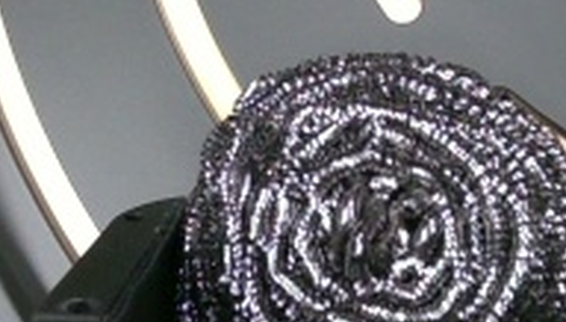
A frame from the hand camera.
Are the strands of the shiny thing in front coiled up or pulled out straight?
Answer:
Coiled up
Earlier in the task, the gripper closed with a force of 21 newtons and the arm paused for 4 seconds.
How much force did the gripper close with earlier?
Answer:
It closed with a force of 21 newtons.
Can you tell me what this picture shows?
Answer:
A close-up of a shiny steel scrubber next to a black gripper part, with a grey surface with pale curved slots behind.
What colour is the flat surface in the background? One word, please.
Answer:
Grey
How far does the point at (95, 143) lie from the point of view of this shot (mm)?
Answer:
133 millimeters
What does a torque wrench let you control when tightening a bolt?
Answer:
How tightly it's turned
